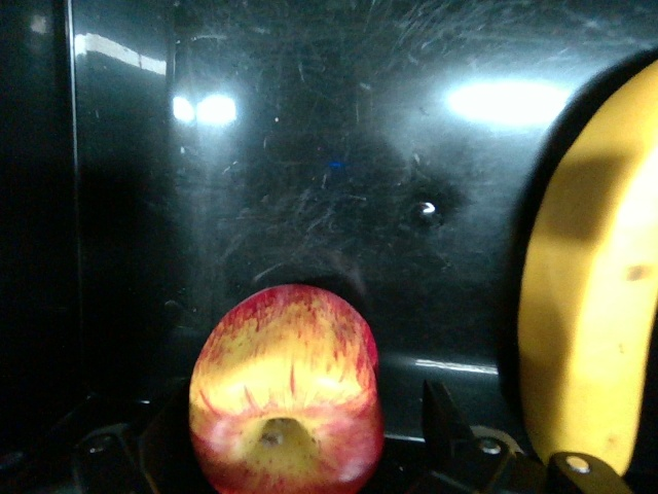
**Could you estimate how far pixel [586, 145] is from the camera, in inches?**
5.5 inches.

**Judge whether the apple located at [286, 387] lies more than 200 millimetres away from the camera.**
no

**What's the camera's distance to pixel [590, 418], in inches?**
5.6 inches from the camera.

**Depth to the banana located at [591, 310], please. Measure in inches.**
Its depth is about 5.2 inches.

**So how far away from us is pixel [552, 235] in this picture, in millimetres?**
Close to 147 millimetres.

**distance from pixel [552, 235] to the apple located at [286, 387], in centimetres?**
I'd say 11.0 centimetres.

